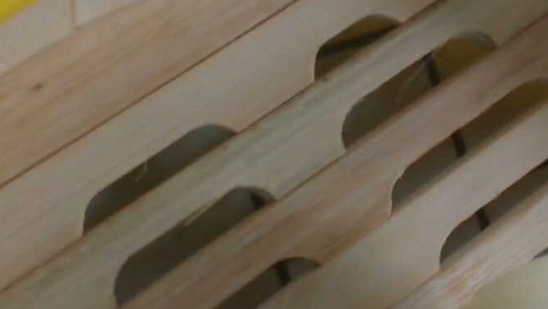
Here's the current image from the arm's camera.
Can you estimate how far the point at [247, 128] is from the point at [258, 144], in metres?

0.004m.

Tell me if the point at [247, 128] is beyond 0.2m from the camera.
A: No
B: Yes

A

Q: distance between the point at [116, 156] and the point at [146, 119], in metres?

0.009m.

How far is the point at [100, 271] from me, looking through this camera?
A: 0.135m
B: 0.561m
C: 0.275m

A

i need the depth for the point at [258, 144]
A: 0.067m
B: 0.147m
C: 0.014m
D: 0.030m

B

